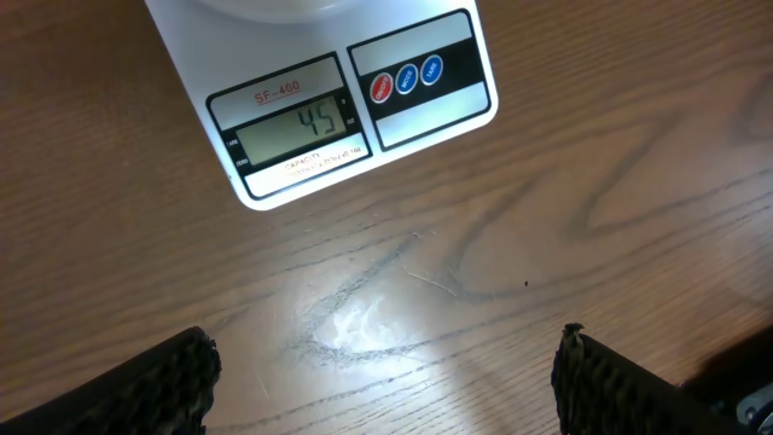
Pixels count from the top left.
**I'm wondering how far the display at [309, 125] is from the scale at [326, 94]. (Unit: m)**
~0.017 metres

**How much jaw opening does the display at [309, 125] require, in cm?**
~1.9 centimetres

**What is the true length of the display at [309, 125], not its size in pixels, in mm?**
~51 millimetres

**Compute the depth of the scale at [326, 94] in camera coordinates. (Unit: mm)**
~196 millimetres

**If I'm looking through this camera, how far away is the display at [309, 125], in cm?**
~19.8 centimetres

